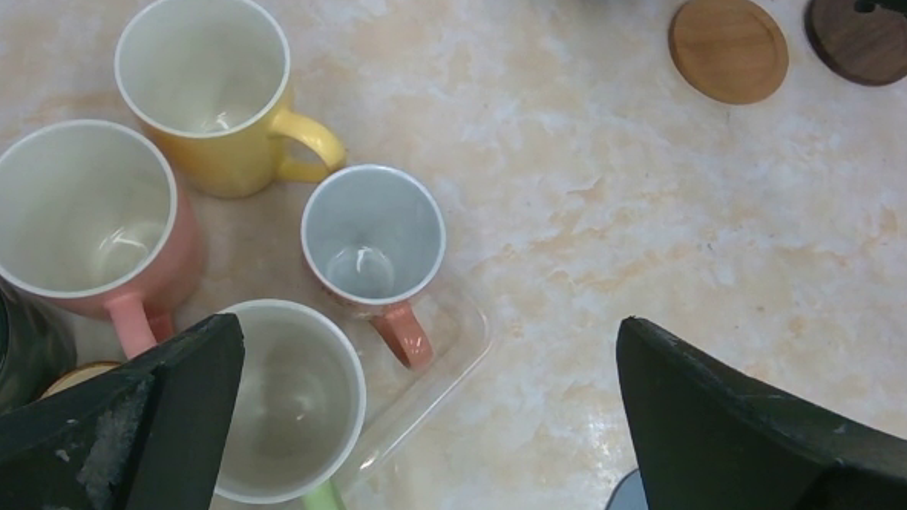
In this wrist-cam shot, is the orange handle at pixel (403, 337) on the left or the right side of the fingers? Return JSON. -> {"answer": "left"}
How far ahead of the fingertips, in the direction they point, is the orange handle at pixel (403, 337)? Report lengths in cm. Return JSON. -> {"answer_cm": 9.1}
